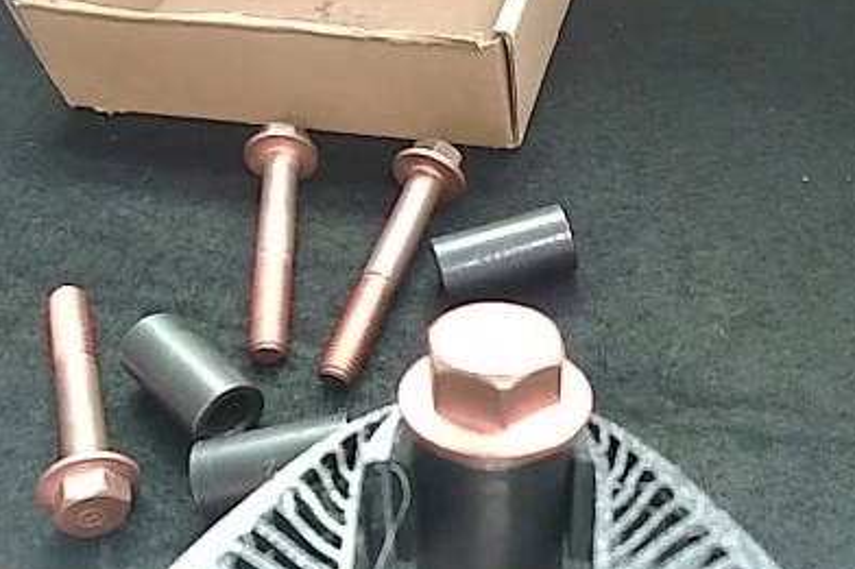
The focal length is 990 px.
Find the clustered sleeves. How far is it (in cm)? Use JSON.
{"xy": [195, 378], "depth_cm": 23.7}
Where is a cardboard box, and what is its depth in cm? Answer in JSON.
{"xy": [271, 64], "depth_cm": 28.8}
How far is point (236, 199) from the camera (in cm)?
30.0
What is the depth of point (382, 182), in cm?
29.9
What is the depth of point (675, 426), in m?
0.235
